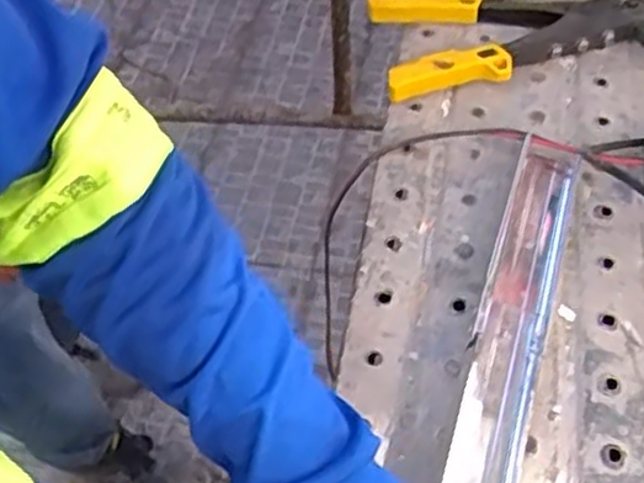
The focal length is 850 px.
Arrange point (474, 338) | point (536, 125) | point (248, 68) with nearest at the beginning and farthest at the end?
point (474, 338) < point (536, 125) < point (248, 68)

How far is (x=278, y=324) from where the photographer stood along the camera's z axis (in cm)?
42.3

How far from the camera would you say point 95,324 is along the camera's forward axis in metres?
0.40

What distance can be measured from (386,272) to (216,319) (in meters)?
0.23

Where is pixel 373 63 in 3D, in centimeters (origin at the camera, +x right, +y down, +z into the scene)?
(13.4, -45.7, 217.0)

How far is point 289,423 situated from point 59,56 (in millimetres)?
193

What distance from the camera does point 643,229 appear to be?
0.63 meters

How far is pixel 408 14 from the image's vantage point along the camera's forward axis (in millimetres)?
785

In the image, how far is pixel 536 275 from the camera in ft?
1.95

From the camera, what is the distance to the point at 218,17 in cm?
243.1

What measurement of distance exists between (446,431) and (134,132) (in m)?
0.28

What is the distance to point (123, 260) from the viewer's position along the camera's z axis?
1.261 feet

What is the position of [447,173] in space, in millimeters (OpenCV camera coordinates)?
(101, -55, 670)

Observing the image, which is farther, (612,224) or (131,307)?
(612,224)

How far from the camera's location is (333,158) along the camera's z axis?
6.412 ft

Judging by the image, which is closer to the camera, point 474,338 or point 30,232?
point 30,232

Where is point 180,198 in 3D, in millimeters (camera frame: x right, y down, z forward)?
(-65, -20, 398)

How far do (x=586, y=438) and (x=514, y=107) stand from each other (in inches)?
12.03

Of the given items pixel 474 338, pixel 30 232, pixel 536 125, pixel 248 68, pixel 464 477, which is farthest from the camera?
pixel 248 68

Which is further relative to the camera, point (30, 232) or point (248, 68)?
point (248, 68)

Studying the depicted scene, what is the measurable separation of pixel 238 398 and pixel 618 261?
32.9 cm

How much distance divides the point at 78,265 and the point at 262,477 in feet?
0.43

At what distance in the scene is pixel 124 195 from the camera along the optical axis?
1.226ft
